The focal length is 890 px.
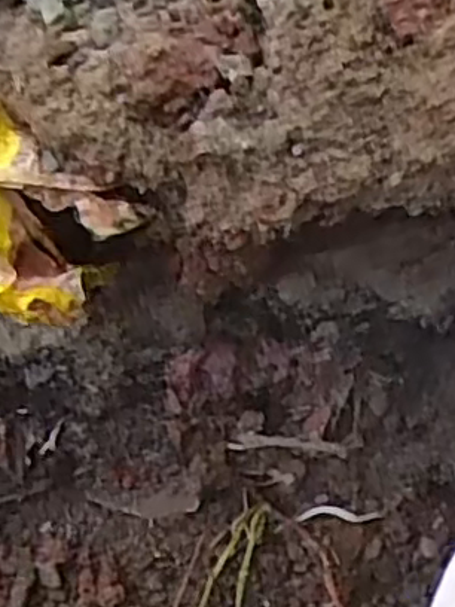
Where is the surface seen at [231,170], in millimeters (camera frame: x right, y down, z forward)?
(1, -38, 268)

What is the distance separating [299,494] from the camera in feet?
1.576

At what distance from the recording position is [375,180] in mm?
254

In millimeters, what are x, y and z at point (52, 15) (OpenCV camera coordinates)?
(-56, -90, 298)

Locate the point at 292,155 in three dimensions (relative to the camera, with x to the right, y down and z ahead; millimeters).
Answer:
(18, -41, 257)

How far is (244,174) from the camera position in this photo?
267 millimetres

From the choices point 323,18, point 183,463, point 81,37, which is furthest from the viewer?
point 183,463

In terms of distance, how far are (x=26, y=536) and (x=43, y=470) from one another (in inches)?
1.86

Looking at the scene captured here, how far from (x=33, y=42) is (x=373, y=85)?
0.385ft

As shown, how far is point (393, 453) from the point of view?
48.2 centimetres

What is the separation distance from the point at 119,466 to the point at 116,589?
64 millimetres

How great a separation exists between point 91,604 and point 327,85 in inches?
12.36

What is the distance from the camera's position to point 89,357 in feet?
1.428

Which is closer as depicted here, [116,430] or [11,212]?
[11,212]

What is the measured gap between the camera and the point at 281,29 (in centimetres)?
26.0

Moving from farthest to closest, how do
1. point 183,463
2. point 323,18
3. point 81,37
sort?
point 183,463 → point 81,37 → point 323,18

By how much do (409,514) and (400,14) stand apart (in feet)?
1.007

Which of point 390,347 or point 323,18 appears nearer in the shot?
point 323,18

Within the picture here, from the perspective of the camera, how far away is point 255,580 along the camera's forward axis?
471mm

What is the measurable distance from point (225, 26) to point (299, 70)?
34mm

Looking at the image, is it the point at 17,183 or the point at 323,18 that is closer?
the point at 323,18

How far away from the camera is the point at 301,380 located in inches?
17.58

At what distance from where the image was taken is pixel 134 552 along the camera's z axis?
0.469 metres
